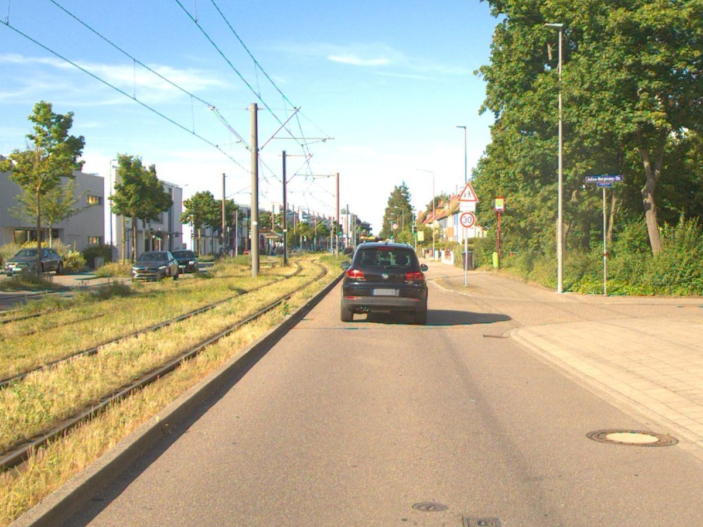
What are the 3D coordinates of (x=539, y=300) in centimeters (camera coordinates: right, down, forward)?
(575, 110, 2866)

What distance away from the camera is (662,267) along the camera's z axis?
3042cm

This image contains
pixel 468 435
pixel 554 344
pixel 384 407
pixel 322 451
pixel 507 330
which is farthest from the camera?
pixel 507 330

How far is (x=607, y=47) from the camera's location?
28854 mm

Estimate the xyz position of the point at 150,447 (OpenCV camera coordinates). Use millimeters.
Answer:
(-1507, 1317, 7250)

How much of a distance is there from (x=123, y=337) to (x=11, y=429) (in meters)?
8.38

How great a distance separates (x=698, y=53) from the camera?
27466 millimetres

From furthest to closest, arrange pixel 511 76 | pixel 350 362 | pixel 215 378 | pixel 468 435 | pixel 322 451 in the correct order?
1. pixel 511 76
2. pixel 350 362
3. pixel 215 378
4. pixel 468 435
5. pixel 322 451

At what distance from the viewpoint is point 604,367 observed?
41.3 feet

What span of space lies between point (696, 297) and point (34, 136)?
2663 cm

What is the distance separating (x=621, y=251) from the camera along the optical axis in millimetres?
33215

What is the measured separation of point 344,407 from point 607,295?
73.8ft

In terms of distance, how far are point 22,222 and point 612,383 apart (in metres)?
61.2

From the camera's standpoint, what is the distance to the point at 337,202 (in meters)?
78.8

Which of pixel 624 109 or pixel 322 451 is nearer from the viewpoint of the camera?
pixel 322 451

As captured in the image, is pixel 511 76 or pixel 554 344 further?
pixel 511 76

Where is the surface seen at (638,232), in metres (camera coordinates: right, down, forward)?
(10.06, -1.05, 32.58)

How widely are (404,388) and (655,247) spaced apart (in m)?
22.7

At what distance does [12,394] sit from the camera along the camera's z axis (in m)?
9.79

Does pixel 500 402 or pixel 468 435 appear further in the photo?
pixel 500 402

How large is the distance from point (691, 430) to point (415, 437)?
2514 mm

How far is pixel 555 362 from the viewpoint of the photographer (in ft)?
44.7

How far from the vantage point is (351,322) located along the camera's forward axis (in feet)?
64.9
